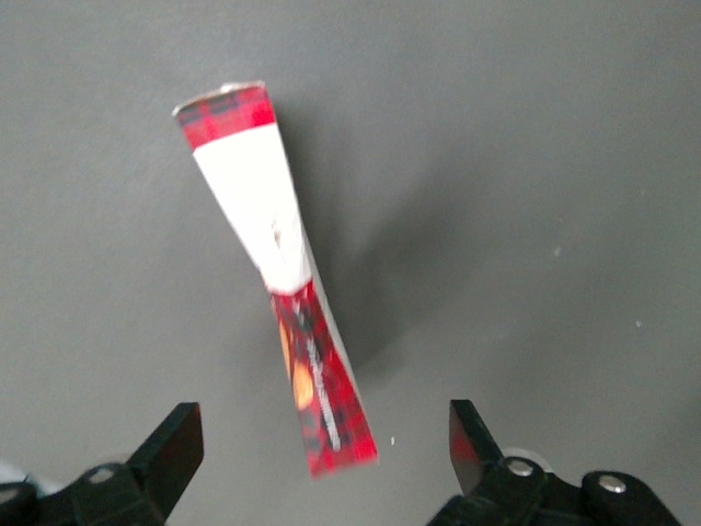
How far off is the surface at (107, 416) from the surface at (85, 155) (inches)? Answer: 7.6
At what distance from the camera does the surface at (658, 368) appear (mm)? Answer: 391
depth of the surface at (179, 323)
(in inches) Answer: 12.2
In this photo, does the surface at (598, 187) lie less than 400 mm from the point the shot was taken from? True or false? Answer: True
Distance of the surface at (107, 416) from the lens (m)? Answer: 0.321
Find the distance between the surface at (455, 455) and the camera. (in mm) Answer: 140
